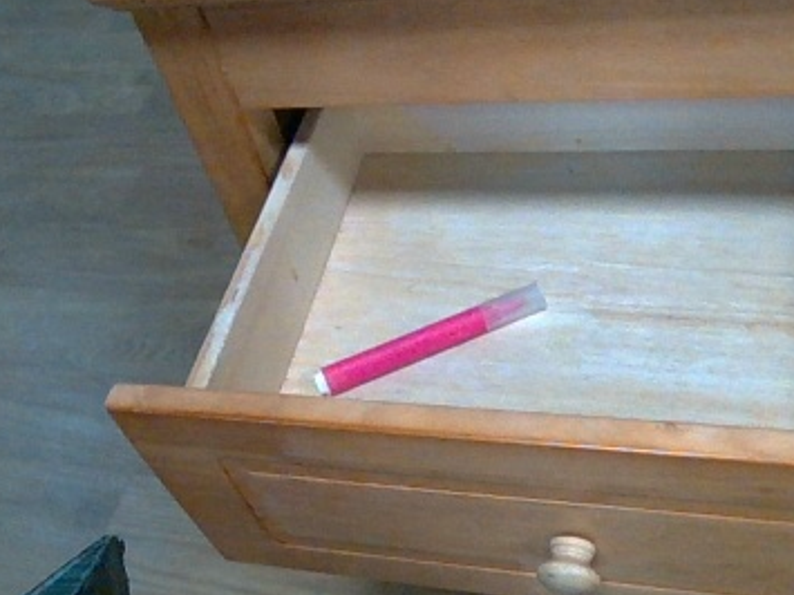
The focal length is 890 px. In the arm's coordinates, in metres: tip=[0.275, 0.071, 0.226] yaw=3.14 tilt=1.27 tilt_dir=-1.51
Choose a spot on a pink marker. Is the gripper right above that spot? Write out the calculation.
Pink marker: at (426, 343)
Where the gripper would land: below the picture
Error right in the picture ~ -0.049 m
Error up in the picture ~ 0.274 m
Picture right, in the arm's axes = (cos(yaw), sin(yaw)) = (cos(3.14), sin(3.14)) = (-1.000, 0.002)
Picture up, in the arm's axes = (-sin(yaw), cos(yaw)) = (-0.002, -1.000)
Move = error right * picture right + error up * picture up = -0.049 * (-1.000, 0.002) + 0.274 * (-0.002, -1.000) = (0.048, -0.274) m
Goal = tip + move = (0.275, 0.071) + (0.048, -0.274) = (0.323, -0.203) m
Length of the move = sqrt(0.048**2 + (-0.274)**2) = 0.278 m
Lined up (within 0.02 m)? 0.278 >= 0.02, so no
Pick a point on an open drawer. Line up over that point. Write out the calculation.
Open drawer: at (582, 508)
Where the gripper would land: below the picture
Error right in the picture ~ 0.018 m
Error up in the picture ~ 0.135 m
Picture right, in the arm's axes = (cos(yaw), sin(yaw)) = (cos(3.14), sin(3.14)) = (-1.000, 0.002)
Picture up, in the arm's axes = (-sin(yaw), cos(yaw)) = (-0.002, -1.000)
Move = error right * picture right + error up * picture up = 0.018 * (-1.000, 0.002) + 0.135 * (-0.002, -1.000) = (-0.018, -0.135) m
Goal = tip + move = (0.275, 0.071) + (-0.018, -0.135) = (0.257, -0.064) m
Length of the move = sqrt((-0.018)**2 + (-0.135)**2) = 0.136 m
Lined up before the move (within 0.02 m)? 0.136 >= 0.02, so no
